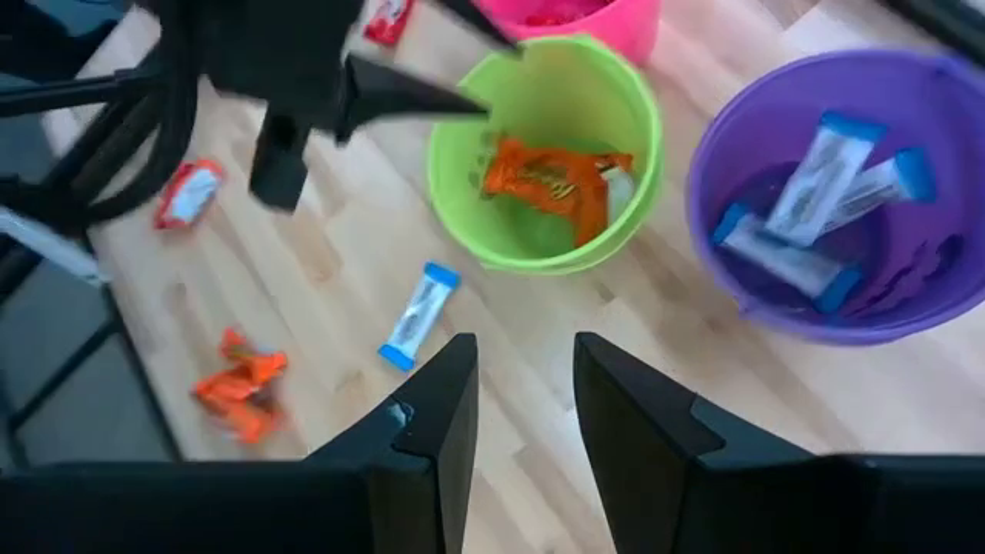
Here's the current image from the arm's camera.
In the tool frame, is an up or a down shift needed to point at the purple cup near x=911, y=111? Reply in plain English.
For pointing at the purple cup near x=911, y=111, the required vertical shift in the gripper's own frame is up.

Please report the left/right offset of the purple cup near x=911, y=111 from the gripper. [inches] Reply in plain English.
For the fingers to line up with the purple cup near x=911, y=111, the hand should shift 8.5 inches to the right.

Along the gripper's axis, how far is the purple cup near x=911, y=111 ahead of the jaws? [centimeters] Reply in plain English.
Projected onto the approach axis, the distance from the fingertips to the purple cup near x=911, y=111 comes to 18.5 centimeters.

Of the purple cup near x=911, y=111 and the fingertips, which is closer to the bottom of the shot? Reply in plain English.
The fingertips are closer to the bottom edge than the purple cup near x=911, y=111.

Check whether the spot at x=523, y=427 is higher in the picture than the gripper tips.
No.

